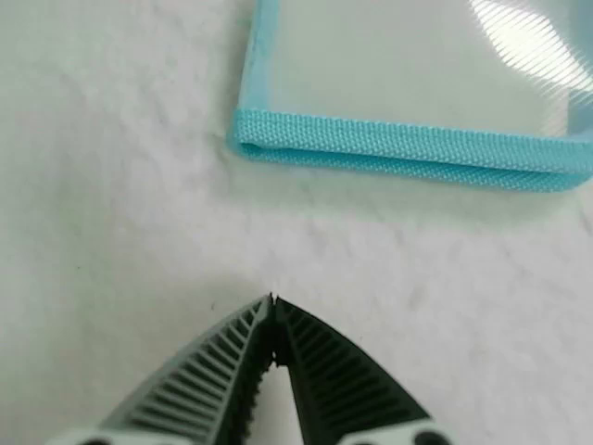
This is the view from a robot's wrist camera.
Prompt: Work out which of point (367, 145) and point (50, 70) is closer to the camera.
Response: point (367, 145)

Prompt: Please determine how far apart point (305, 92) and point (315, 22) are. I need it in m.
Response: 0.034

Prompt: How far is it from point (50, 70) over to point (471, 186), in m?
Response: 0.193

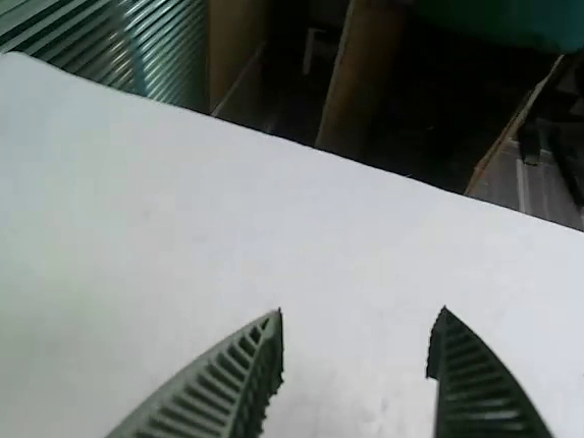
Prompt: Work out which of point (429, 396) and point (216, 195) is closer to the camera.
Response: point (429, 396)

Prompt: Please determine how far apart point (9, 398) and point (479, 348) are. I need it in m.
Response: 0.335

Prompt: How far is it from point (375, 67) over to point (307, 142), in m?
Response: 0.525

